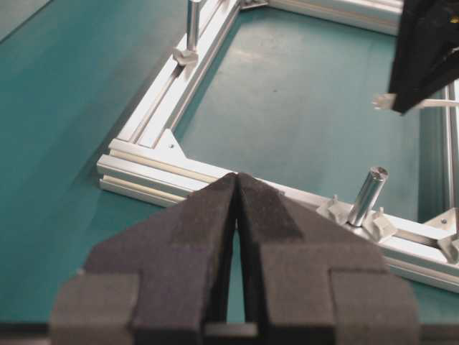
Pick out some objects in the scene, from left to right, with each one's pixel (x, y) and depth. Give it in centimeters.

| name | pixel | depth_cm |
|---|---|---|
| aluminum profile frame | [145, 162] | 35.4 |
| metal cylindrical rod | [192, 39] | 43.2 |
| metal cylindrical rod | [377, 176] | 29.7 |
| metal cylindrical rod | [451, 119] | 43.5 |

